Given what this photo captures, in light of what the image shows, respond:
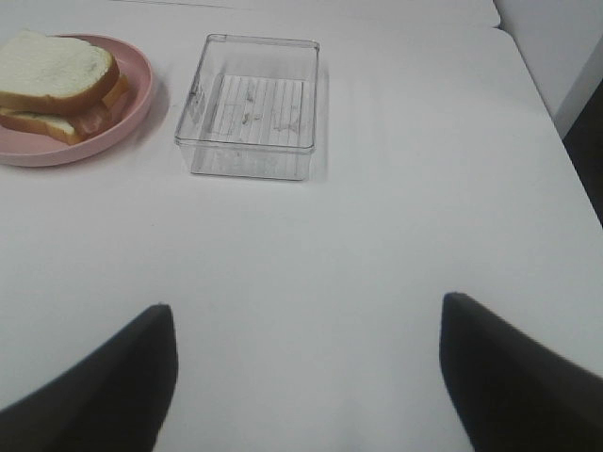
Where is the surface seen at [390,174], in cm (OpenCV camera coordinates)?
(9.3, -3.6, 49.1)

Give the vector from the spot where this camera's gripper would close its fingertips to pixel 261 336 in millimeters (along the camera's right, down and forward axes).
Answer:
(-31, 68, 249)

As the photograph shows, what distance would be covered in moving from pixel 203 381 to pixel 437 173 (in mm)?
309

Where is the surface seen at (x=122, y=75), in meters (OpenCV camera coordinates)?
(-0.203, -0.152, 0.540)

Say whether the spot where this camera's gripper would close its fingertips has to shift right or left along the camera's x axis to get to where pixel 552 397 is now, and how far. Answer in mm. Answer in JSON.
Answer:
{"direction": "right", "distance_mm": 38}

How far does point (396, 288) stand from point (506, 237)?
12.6cm

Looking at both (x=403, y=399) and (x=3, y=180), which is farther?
(x=3, y=180)

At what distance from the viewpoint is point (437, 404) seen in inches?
13.48

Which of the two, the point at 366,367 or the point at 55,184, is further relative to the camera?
the point at 55,184

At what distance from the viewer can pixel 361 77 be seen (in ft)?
1.960

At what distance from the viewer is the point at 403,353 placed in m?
0.366

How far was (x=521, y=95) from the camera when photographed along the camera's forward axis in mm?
590

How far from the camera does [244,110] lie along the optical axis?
54.4cm

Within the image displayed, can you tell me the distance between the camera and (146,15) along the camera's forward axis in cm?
66.1

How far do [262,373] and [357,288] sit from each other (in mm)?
106

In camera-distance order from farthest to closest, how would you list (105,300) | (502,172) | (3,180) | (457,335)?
(502,172) > (3,180) > (105,300) > (457,335)

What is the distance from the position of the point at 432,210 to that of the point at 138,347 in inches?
15.80

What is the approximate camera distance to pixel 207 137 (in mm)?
512

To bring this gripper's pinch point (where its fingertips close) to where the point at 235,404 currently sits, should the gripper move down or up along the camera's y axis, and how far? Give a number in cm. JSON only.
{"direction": "down", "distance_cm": 10.7}

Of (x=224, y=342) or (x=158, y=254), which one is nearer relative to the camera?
(x=224, y=342)

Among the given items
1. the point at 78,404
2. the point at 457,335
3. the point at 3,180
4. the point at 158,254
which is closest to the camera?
the point at 78,404

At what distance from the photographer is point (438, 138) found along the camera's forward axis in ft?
1.742

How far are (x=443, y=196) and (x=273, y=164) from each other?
6.83 inches

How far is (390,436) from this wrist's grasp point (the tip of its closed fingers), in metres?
0.249

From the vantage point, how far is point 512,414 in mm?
87

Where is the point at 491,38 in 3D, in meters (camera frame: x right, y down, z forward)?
(0.268, -0.242, 0.672)

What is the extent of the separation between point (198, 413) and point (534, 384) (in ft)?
0.979
